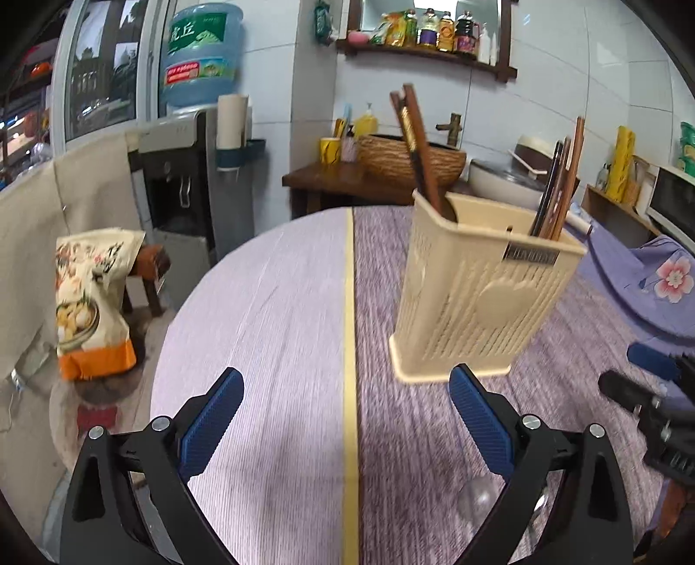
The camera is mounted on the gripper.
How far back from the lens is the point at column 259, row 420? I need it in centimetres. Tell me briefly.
The point at column 259, row 420 has a depth from the camera of 19.1 centimetres.
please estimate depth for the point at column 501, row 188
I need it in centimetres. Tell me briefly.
The point at column 501, row 188 lies at roughly 64.9 centimetres from the camera.
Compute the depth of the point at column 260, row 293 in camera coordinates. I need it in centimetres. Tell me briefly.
Measured from the camera, the point at column 260, row 293 is 31.9 centimetres away.
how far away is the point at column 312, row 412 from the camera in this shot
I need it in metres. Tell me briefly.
From the lens, the point at column 312, row 412 is about 0.203 metres away.
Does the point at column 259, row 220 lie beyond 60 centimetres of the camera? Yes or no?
Yes.
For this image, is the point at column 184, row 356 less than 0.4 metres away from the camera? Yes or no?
Yes.
